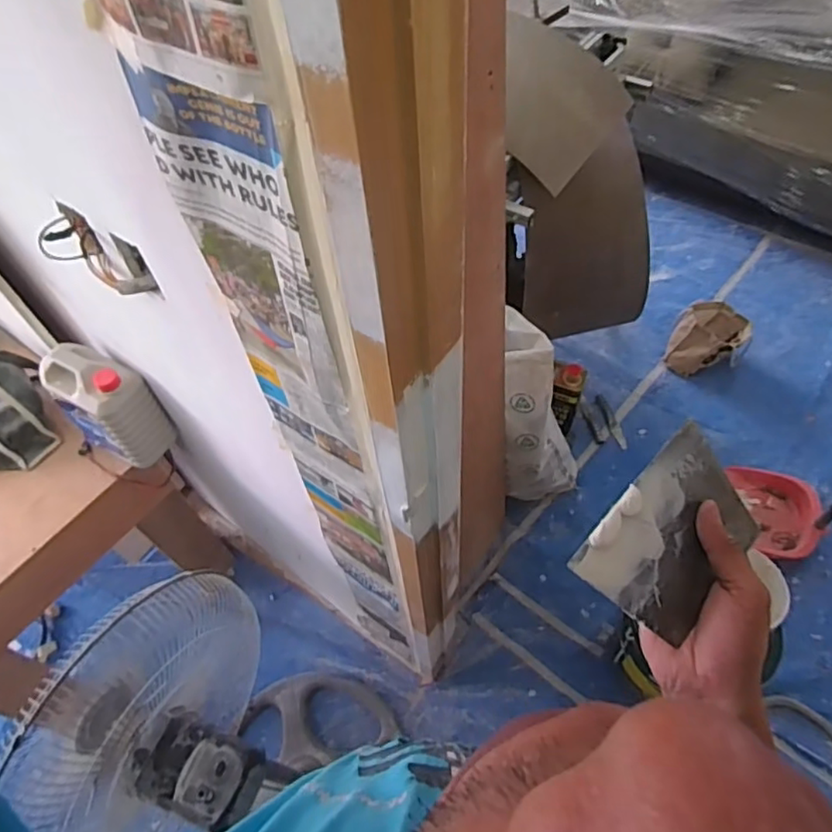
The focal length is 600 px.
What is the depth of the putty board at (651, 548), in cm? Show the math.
Edge pixels: (705, 436), (587, 584)
Actual size ≈ 13.1 cm
Apparent size = √((705 − 587)² + (584 − 436)²) = 189 px
Distance from the camera = focal length × actual size ÷ apparent size = 600 × 13.1 ÷ 189 = 41.6 cm
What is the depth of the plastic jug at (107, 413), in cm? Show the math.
Edge pixels: (61, 343), (158, 461)
Actual size ≈ 29.9 cm
Apparent size = √((158 − 61)² + (461 − 343)²) = 153 px
Distance from the camera = focal length × actual size ÷ apparent size = 600 × 29.9 ÷ 153 = 117.3 cm
